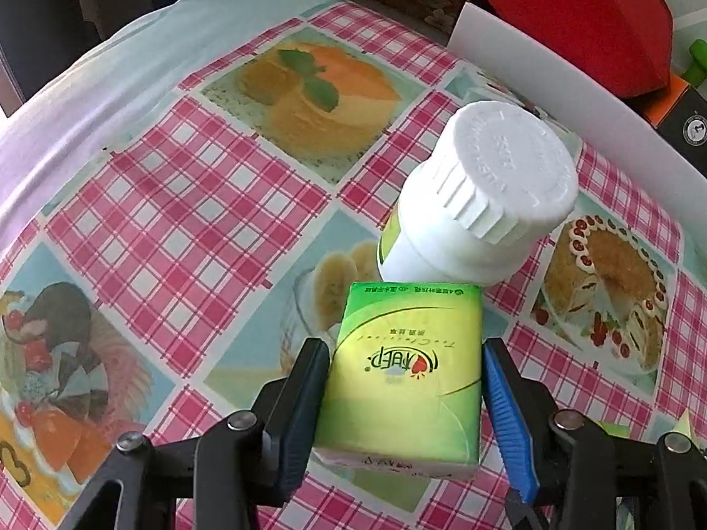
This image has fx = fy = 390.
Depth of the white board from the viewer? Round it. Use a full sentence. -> The camera sees the white board at a depth of 13 inches.
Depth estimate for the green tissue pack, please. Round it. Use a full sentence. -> Looking through the camera, the green tissue pack is about 4 inches away.
